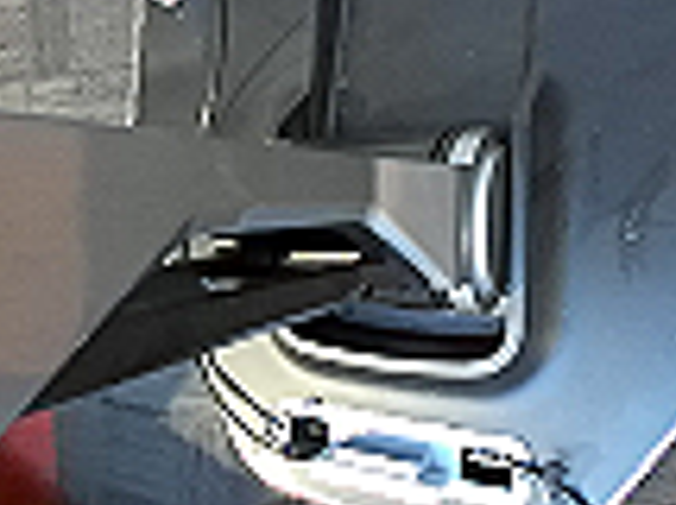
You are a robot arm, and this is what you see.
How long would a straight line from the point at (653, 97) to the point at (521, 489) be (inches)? My estimate is 11.6in.
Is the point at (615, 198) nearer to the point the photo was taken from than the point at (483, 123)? yes
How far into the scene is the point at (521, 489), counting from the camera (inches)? Looks like 15.5in.
